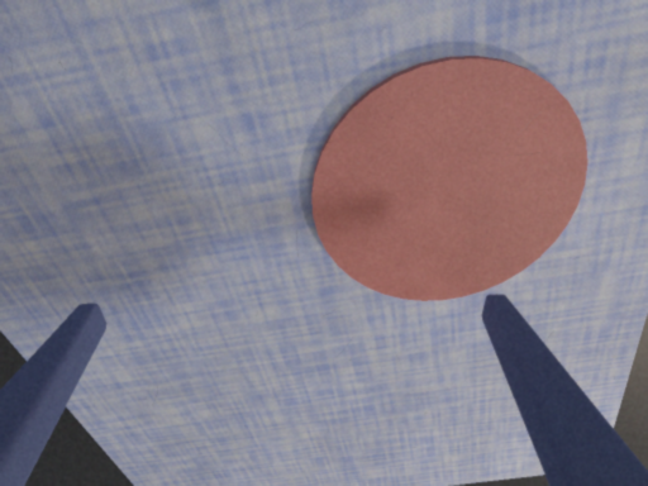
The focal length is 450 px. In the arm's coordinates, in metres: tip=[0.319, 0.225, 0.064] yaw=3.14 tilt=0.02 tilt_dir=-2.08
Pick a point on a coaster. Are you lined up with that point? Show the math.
Coaster: at (448, 177)
Where the gripper would land: (299, 198)
Error right in the image ~ 0.053 m
Error up in the image ~ 0.009 m
Image right, in the arm's axes = (cos(yaw), sin(yaw)) = (cos(3.14), sin(3.14)) = (-1.000, 0.002)
Image up, in the arm's axes = (-sin(yaw), cos(yaw)) = (-0.002, -1.000)
Move = error right * image right + error up * image up = 0.053 * (-1.000, 0.002) + 0.009 * (-0.002, -1.000) = (-0.053, -0.009) m
New position = tip + move = (0.319, 0.225) + (-0.053, -0.009) = (0.266, 0.216) m
Distance to move = sqrt((-0.053)**2 + (-0.009)**2) = 0.054 m
Lined up (within 0.02 m)? 0.054 >= 0.02, so no
